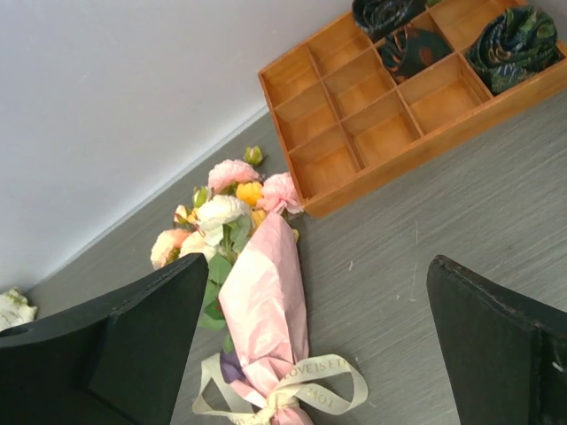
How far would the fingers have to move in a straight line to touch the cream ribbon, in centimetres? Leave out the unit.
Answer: 32.5
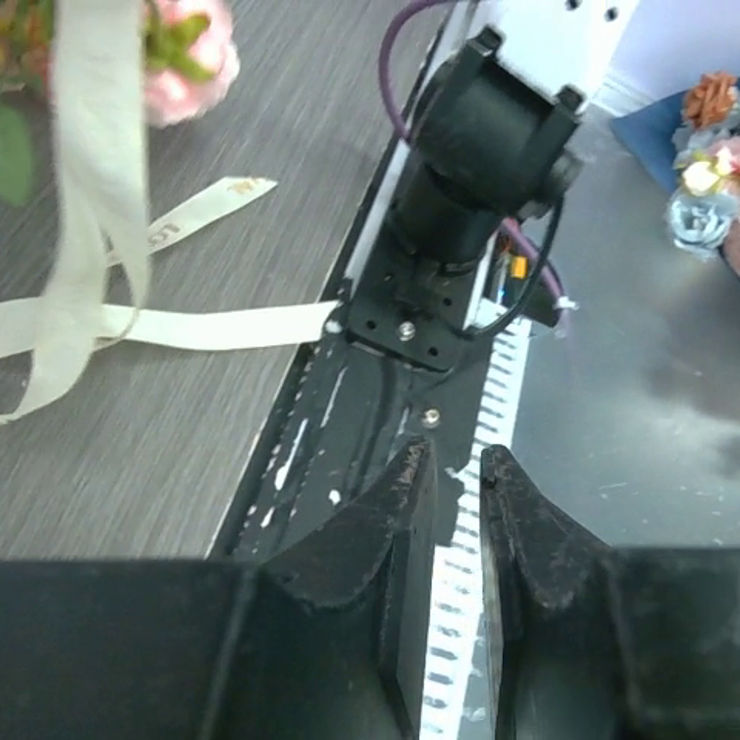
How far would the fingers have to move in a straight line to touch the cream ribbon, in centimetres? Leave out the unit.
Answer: 25.5
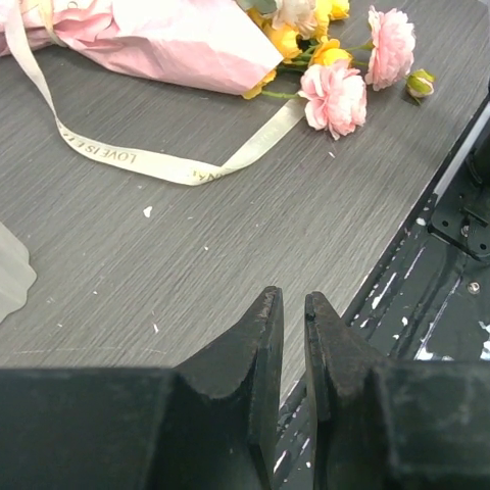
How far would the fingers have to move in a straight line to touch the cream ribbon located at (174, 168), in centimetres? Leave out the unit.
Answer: 28.7
